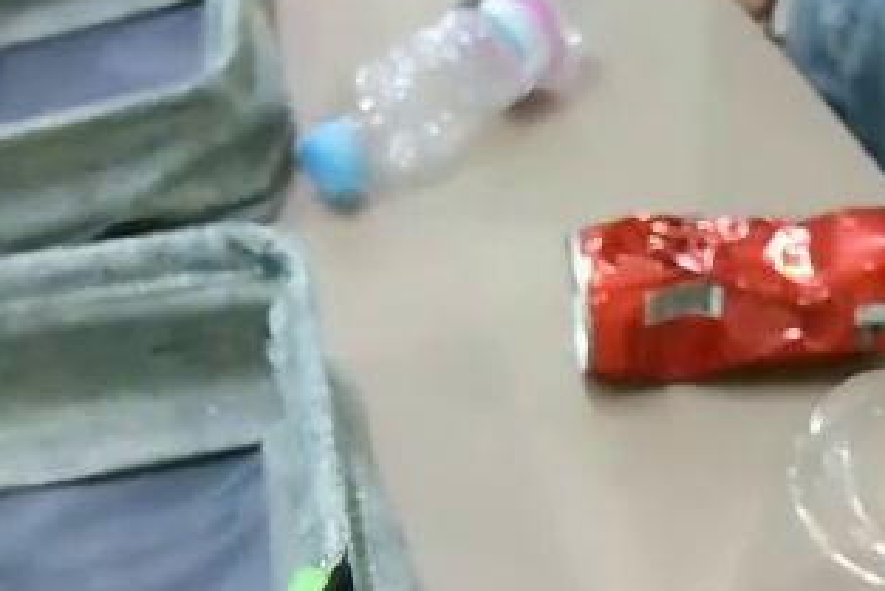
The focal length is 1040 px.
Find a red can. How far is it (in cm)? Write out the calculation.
Pixel: (750, 292)
Endpoints: (747, 217), (753, 372)
Size in pixels = sqrt((753 - 747)**2 + (372 - 217)**2) = 155 px
Real size ~ 5.5 cm
Depth = focal length * real size / size in pixels = 1040 * 5.5 / 155 = 36.9 cm
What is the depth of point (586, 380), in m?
0.371
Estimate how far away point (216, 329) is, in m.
0.339
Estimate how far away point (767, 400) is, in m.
0.359
